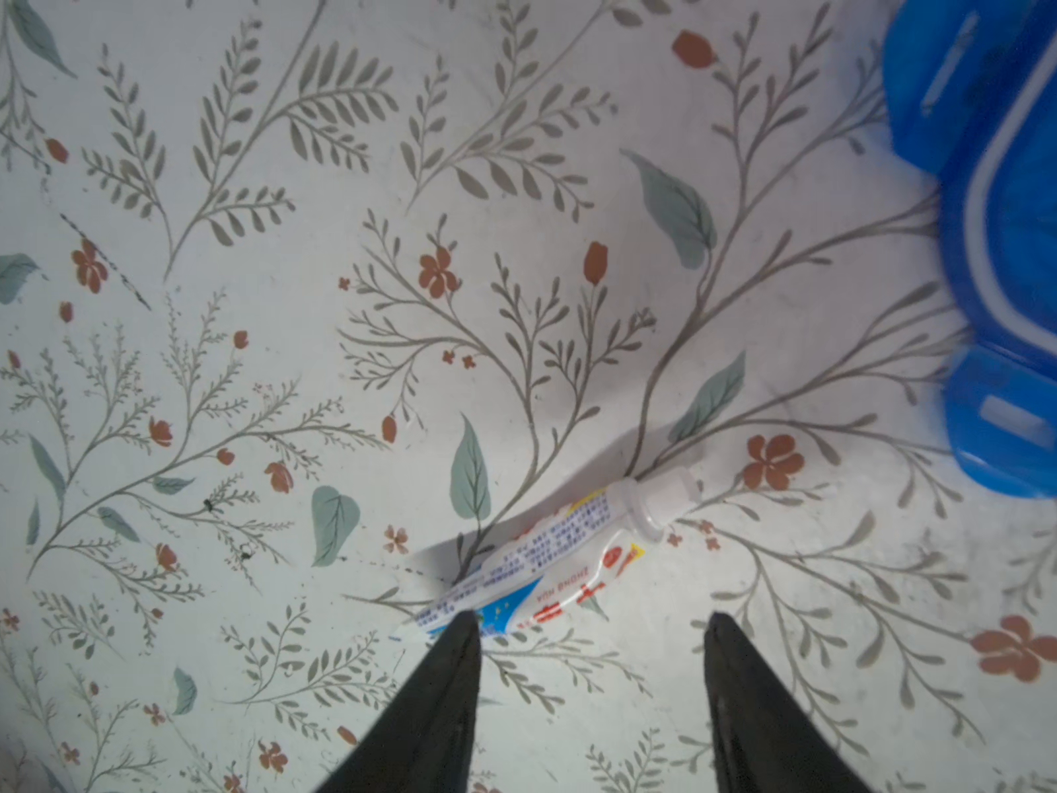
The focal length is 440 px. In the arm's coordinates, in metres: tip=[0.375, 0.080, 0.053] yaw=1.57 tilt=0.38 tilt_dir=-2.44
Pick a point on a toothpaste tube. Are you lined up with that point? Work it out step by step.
Toothpaste tube: pixel (547, 555)
Going straight down, the gripper lands at: (617, 575)
Error right in the picture ≈ -0.022 m
Error up in the picture ≈ -0.001 m
Picture right, in the arm's axes = (cos(yaw), sin(yaw)) = (cos(1.57), sin(1.57)) = (0.001, 1.000)
Picture up, in the arm's axes = (-sin(yaw), cos(yaw)) = (-1.000, 0.001)
Move = error right · picture right + error up · picture up = -0.022 · (0.001, 1.000) + (-0.001) · (-1.000, 0.001) = (0.001, -0.022) m
New position = tip + move = (0.375, 0.080) + (0.001, -0.022) = (0.376, 0.058) m
Distance to move = √(0.001² + (-0.022)²) = 0.022 m
Lined up (within 0.02 m)? 0.022 ≥ 0.02, so no
